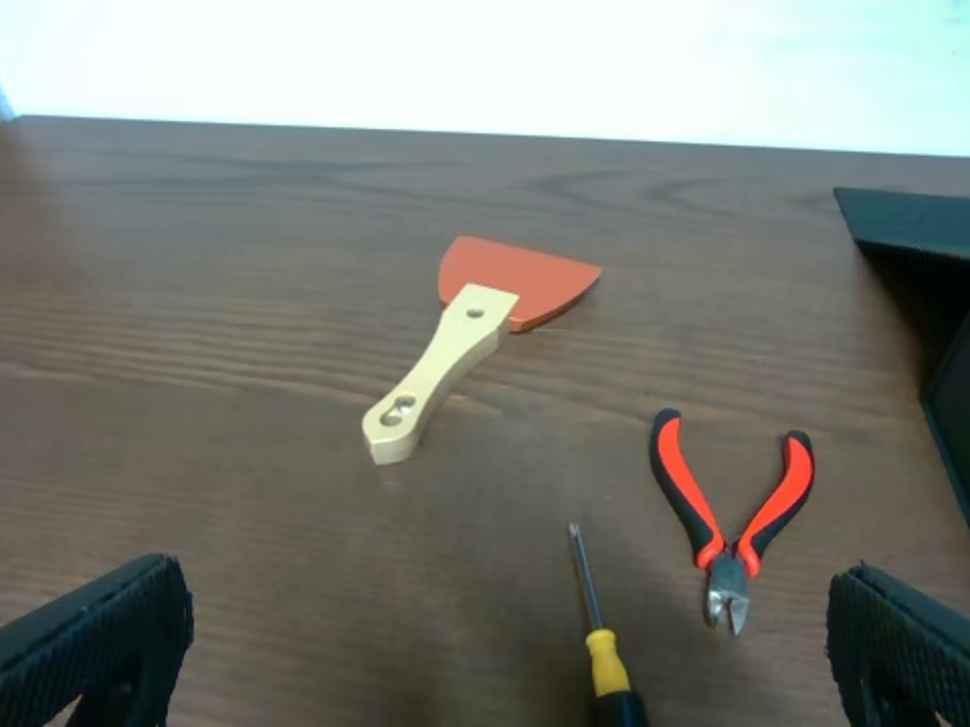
The pliers at (734, 564) left of the hand? Write 1 for yes and 0 for no.
0

Would a straight-line move of 0.4 m from the gripper's fingertips be enough to reach the orange scraper at (510, 285)? Write 1 for yes and 0 for no.
1

With the camera as the reference point, is the orange scraper at (510, 285) farther or closer than the pliers at (734, 564)?
farther

which way does the orange scraper at (510, 285) move in the image to get to the pliers at (734, 564), up or down?
down

